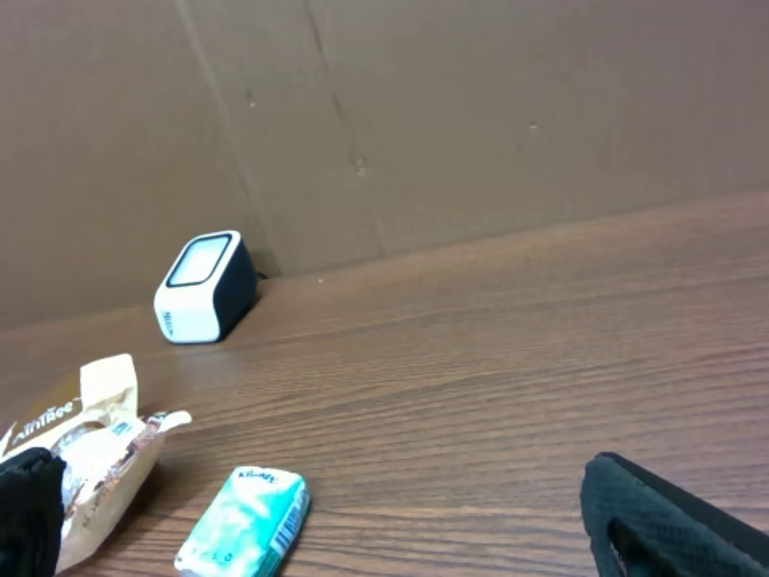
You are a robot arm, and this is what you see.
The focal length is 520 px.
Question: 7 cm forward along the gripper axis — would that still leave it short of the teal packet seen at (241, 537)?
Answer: yes

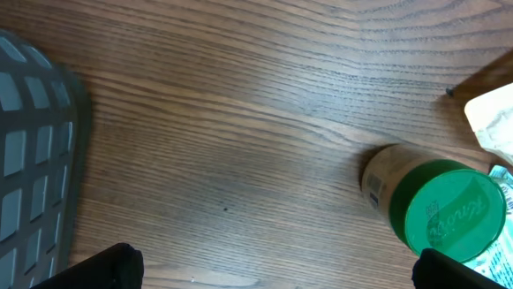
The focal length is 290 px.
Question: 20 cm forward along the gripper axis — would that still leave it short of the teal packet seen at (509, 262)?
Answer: no

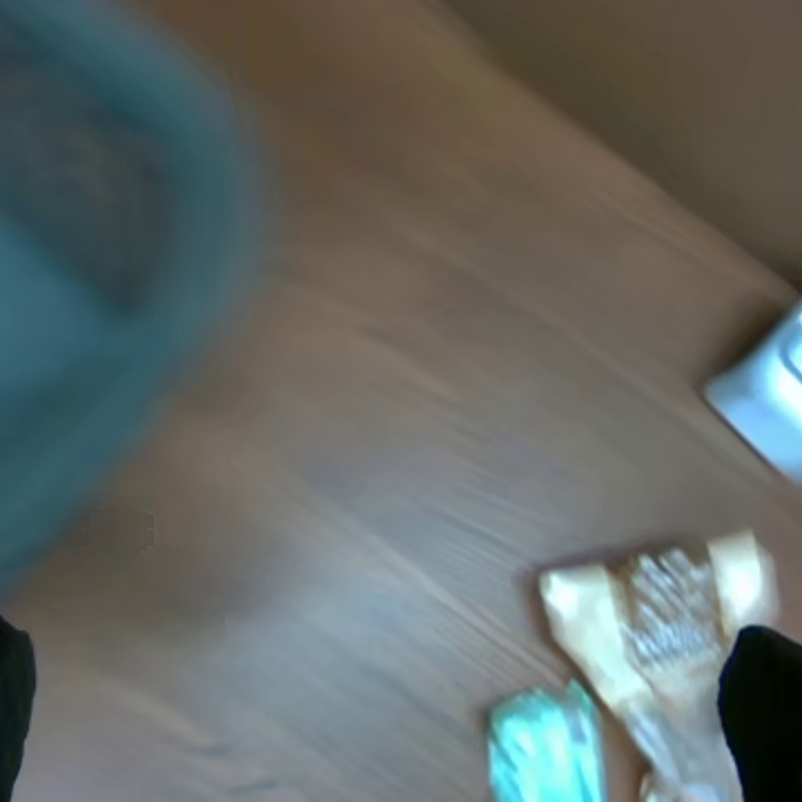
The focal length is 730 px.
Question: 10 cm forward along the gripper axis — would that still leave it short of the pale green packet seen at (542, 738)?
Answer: yes

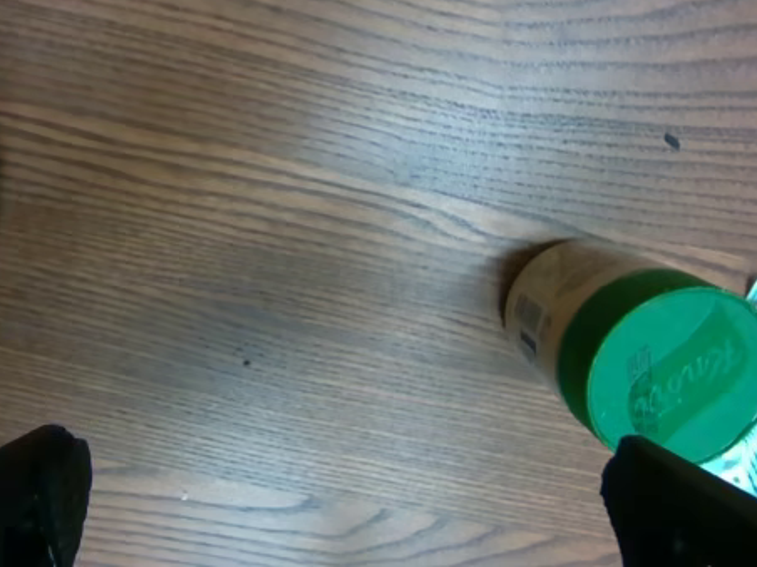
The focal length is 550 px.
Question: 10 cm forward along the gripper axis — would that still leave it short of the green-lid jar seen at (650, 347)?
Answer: no

